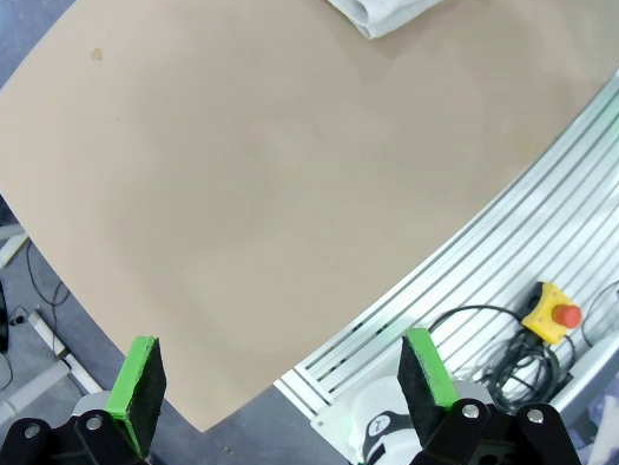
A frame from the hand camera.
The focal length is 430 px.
camera to point [518, 264] distance pls
Use inches. -> 26 in
What is the depth value of point [139, 280], in inches? -> 21 in
Tell me if point [226, 273] is farther away than point [603, 392]. -> nope
Please compute the straight-line distance between point [603, 392] and point [518, 264]. Use inches. -> 12 in
